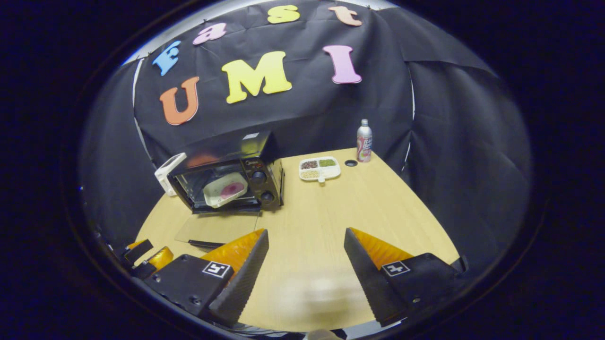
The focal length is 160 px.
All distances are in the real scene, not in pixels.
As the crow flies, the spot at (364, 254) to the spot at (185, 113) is 101.5 cm.
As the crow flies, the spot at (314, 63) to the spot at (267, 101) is 34.0 cm.
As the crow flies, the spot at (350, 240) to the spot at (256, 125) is 77.0 cm.
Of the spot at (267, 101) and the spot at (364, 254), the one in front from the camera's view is the spot at (364, 254).
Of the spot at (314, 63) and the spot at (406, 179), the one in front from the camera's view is the spot at (314, 63).
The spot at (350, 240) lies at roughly 12.2 cm from the camera.
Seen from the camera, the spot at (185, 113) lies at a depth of 60.4 cm.
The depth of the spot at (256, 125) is 73.6 cm.
